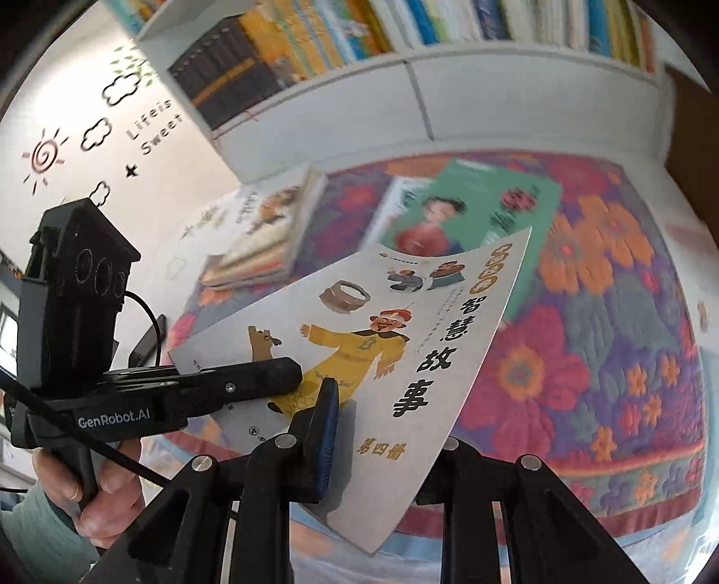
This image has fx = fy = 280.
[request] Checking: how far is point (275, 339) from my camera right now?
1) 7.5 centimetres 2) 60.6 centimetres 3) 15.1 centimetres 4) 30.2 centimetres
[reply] 3
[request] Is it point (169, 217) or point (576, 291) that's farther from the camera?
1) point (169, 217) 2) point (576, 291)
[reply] 1
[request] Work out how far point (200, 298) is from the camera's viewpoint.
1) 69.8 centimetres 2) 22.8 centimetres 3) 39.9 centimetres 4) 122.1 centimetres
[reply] 3
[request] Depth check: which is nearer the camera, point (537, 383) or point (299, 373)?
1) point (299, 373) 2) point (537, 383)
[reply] 1
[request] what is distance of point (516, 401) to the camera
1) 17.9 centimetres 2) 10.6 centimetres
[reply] 1
